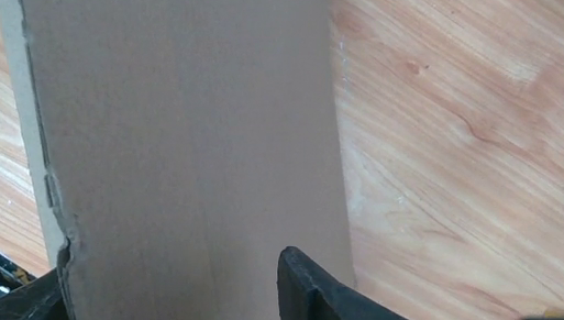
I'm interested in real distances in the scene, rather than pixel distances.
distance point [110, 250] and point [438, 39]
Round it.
approx. 11 inches

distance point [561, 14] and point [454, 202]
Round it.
approx. 5 inches

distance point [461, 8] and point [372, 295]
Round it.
approx. 8 inches

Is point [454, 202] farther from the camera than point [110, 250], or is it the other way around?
point [454, 202]

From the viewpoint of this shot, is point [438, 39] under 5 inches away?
nope

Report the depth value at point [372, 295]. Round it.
approx. 13 inches

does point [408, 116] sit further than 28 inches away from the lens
nope

